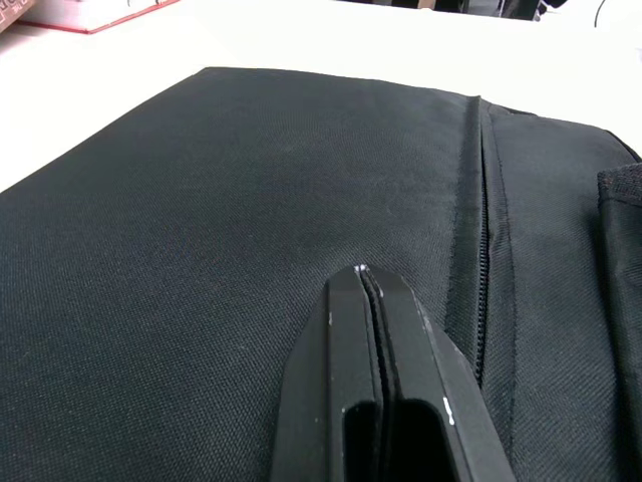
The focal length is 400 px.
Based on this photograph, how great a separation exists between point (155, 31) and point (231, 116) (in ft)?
1.173

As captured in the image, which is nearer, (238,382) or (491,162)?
(238,382)

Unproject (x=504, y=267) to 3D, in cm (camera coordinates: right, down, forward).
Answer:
(5.6, 0.9, 12.1)

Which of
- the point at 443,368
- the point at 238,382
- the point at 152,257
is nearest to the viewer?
the point at 443,368

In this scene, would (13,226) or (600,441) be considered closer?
(600,441)

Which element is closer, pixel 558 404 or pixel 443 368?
pixel 443 368

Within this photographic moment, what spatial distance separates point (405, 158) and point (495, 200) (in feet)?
0.145

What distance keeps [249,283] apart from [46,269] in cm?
6.5

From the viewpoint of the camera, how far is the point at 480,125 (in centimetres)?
21.0

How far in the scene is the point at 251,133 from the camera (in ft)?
0.645

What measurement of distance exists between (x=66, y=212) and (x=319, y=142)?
109mm

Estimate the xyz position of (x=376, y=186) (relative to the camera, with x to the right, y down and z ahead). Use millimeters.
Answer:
(22, -21, 155)

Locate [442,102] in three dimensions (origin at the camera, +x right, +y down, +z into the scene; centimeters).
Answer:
(7.2, -8.0, 23.3)

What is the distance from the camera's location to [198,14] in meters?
0.545

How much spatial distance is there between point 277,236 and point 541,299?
0.081 m

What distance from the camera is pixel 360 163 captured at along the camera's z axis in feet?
0.562

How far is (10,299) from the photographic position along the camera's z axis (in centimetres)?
10.9

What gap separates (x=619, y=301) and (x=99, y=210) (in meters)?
0.172

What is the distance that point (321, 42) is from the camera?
442 millimetres

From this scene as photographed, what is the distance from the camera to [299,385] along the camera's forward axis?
0.063m

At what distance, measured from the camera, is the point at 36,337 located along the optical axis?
0.325 ft

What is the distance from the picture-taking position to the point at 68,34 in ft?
1.521

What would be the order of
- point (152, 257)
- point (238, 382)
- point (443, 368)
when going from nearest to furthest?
point (443, 368) < point (238, 382) < point (152, 257)
